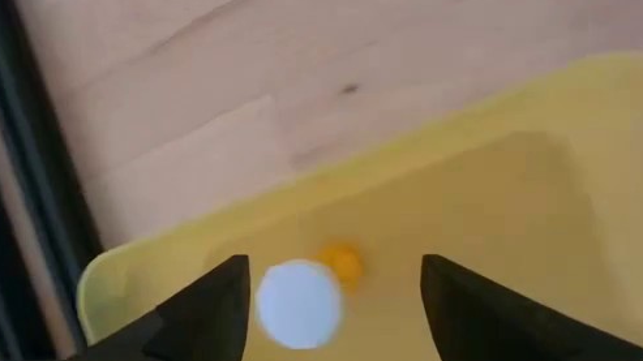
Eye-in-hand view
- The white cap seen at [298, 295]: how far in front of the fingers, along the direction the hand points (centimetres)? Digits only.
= 1.3
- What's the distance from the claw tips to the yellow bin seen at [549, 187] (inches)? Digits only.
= 4.2
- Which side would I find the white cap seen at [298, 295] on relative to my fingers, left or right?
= left
